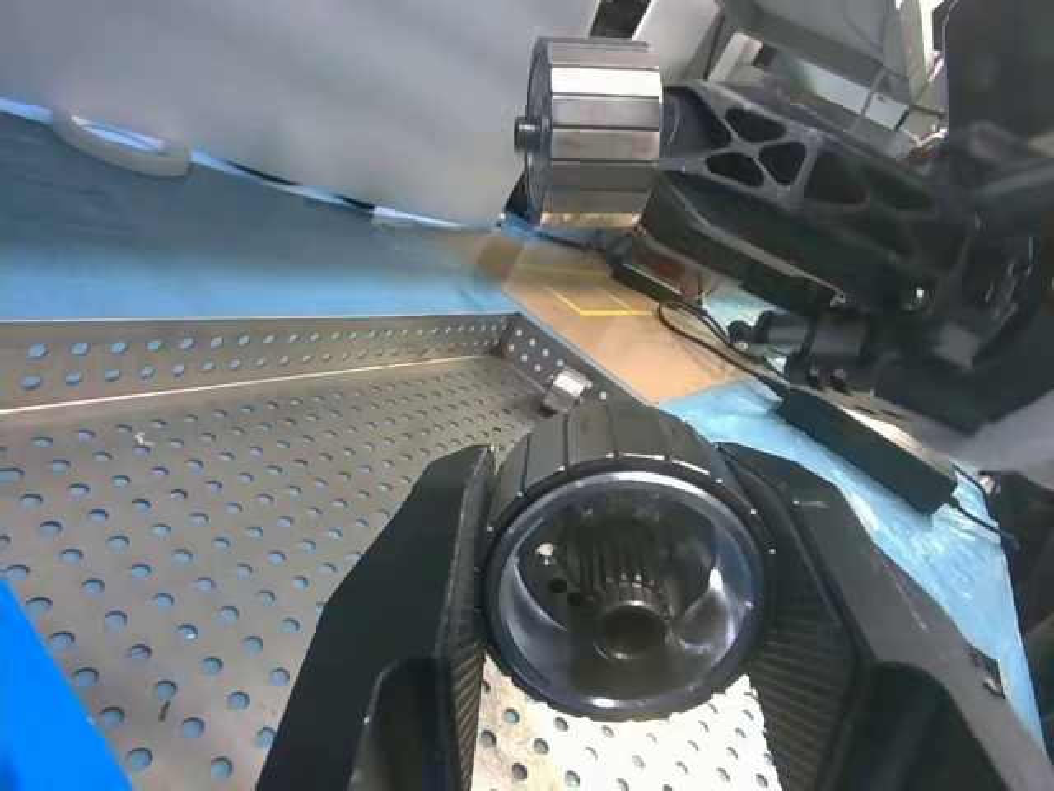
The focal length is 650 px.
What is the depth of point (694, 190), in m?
0.11
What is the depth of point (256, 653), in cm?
20.6
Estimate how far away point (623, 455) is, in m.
0.08
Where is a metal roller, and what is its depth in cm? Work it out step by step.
Location: (587, 132)
Edge pixels: (585, 226), (589, 40)
Apparent size = sqrt((589 - 585)^2 + (226 - 40)^2) = 186 px
Physical size ≈ 3.1 cm
Distance from the camera = focal length * physical size / apparent size = 650 * 3.1 / 186 = 10.8 cm
